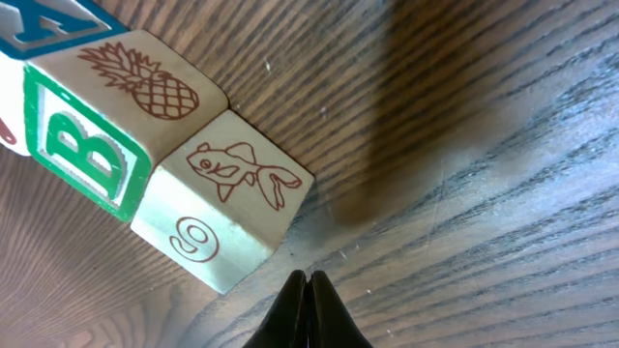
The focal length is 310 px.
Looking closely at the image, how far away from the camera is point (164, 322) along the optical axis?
7.53 inches

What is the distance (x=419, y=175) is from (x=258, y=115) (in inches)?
1.77

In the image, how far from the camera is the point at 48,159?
0.248 ft

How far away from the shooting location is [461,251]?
0.088 m

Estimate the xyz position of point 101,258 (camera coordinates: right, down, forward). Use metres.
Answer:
(-0.113, 0.047, 0.171)

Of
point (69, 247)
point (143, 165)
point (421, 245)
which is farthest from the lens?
point (69, 247)

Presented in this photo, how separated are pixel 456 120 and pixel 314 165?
3.8 centimetres

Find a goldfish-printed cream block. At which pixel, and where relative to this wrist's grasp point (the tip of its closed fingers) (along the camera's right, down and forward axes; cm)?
(226, 198), offset (-1.7, -2.9, -2.7)

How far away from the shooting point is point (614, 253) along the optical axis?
0.073 meters

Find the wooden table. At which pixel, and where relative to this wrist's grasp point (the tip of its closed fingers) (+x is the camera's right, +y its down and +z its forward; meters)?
(484, 193), offset (0.043, -0.030, -0.019)

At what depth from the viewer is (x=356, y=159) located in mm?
83

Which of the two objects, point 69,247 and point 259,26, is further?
point 69,247

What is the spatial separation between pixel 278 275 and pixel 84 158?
79 mm

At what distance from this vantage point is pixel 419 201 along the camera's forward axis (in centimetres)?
8.4

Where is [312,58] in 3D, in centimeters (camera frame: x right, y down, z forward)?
(0.1, -2.6, 7.2)

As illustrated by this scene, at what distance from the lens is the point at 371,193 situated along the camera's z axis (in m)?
0.087

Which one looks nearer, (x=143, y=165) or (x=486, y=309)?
(x=143, y=165)

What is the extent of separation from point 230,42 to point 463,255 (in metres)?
0.085

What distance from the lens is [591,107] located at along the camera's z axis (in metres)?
0.059
